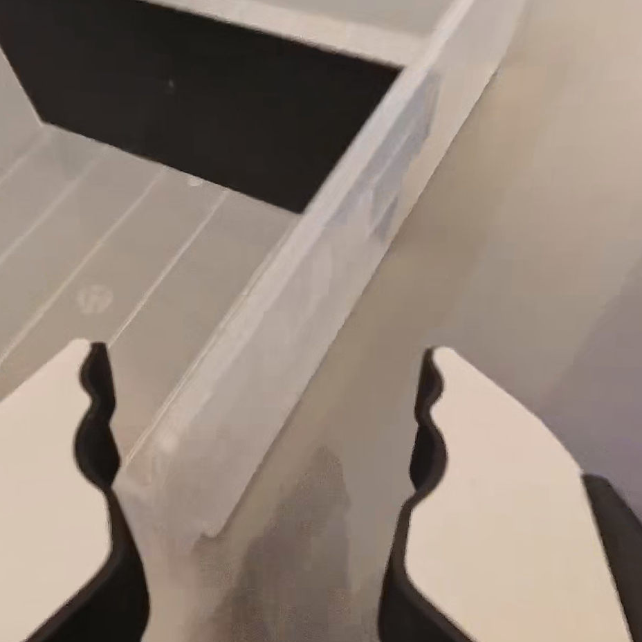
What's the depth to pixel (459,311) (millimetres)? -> 220
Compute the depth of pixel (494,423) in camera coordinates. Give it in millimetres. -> 101
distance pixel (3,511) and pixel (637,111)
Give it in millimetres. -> 302
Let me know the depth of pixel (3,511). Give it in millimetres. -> 73
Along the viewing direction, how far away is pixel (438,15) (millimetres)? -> 294
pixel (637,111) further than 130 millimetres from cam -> yes
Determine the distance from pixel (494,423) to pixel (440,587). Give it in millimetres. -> 39
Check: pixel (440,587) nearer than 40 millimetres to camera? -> no
